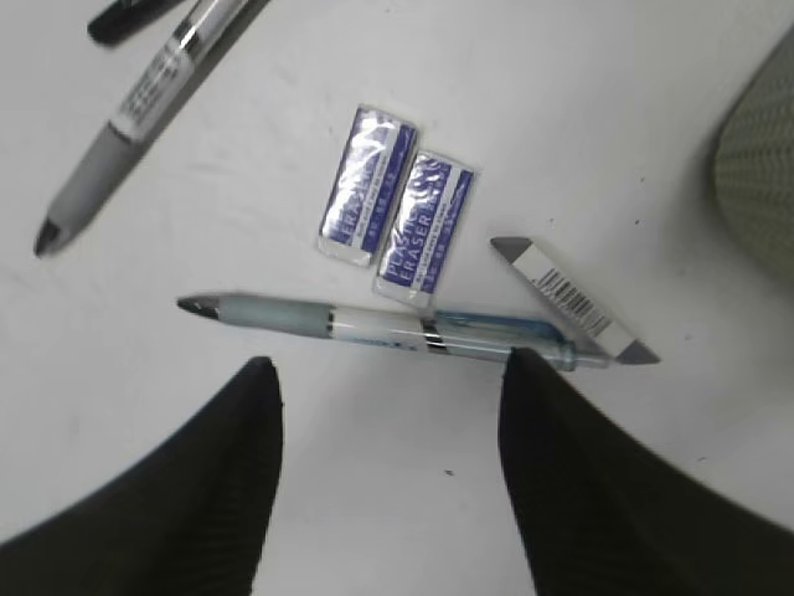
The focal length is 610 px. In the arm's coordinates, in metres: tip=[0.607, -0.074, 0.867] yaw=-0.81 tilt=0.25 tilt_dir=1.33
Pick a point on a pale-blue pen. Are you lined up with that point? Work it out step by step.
Pale-blue pen: at (372, 325)
Going straight down, the gripper lands at: (421, 299)
Offset right in the image ≈ -0.017 m
Offset up in the image ≈ -0.010 m
Image right, in the arm's axes = (cos(yaw), sin(yaw)) = (cos(-0.81), sin(-0.81)) = (0.689, -0.724)
Image up, in the arm's axes = (-sin(yaw), cos(yaw)) = (0.724, 0.689)
Move = offset right · image right + offset up · image up = -0.017 · (0.689, -0.724) + (-0.010) · (0.724, 0.689) = (-0.019, 0.005) m
Goal = tip + move = (0.607, -0.074) + (-0.019, 0.005) = (0.588, -0.069) m
Distance to move = √((-0.019)² + 0.005²) = 0.01965 m
Lined up (within 0.02 m)? 0.01965 < 0.02, so yes
